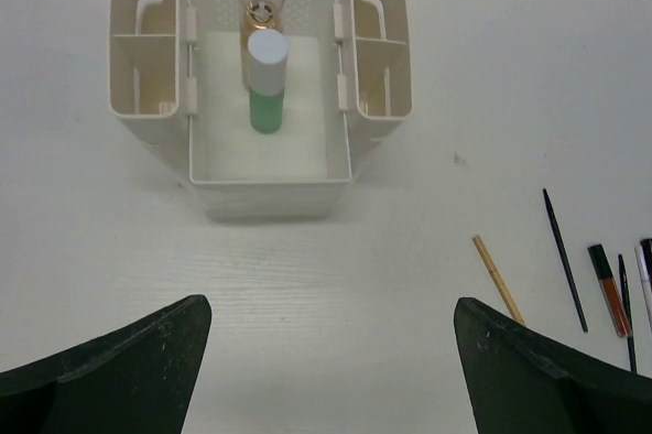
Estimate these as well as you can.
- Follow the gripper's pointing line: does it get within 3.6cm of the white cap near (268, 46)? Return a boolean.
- False
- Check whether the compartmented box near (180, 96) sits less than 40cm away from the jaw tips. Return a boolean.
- True
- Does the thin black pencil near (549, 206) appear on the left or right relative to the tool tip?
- Right, as far as I can tell.
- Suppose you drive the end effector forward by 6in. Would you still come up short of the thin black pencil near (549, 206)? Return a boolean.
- True
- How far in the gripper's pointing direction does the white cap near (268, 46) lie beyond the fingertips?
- I'd say 23.6cm.
